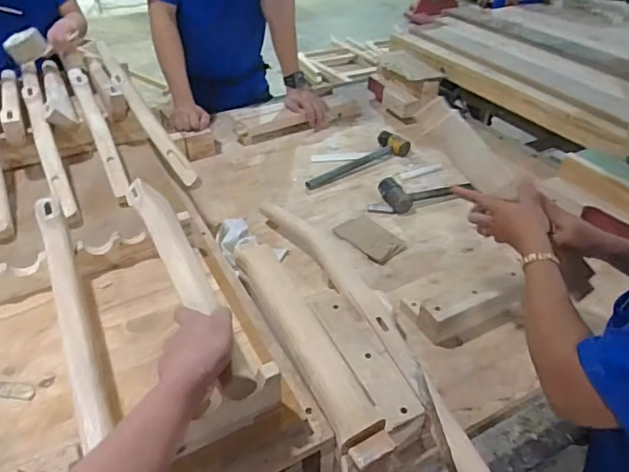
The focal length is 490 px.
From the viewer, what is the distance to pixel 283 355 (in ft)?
2.170

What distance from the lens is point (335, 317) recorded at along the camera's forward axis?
80.4 cm

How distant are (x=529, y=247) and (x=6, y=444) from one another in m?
0.683

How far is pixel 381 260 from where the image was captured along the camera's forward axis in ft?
3.297

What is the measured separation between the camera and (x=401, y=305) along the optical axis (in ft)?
2.969

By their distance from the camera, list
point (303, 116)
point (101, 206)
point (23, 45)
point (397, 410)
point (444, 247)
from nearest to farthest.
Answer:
1. point (397, 410)
2. point (101, 206)
3. point (444, 247)
4. point (23, 45)
5. point (303, 116)

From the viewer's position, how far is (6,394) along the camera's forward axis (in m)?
0.573

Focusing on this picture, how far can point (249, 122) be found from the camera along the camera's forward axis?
1.394m

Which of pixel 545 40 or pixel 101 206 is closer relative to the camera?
pixel 101 206

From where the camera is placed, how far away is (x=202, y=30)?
1.363 metres

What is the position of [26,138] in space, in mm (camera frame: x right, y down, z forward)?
(-567, -192, 966)

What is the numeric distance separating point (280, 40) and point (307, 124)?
0.243 metres

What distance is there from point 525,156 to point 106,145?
3.391ft

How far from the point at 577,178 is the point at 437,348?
1.759 ft

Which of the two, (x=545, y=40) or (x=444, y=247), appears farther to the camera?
(x=545, y=40)

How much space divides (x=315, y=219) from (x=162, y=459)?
31.07 inches

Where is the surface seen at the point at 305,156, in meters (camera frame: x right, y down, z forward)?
(-0.025, -0.219, 1.360)

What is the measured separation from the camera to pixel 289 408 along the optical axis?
0.579m

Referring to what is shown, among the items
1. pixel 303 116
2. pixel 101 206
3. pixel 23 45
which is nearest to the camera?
pixel 101 206

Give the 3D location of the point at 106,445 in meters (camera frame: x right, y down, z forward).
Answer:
(-0.144, 0.146, 0.341)

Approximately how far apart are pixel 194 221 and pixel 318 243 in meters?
0.242

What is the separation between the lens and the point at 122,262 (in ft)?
2.424
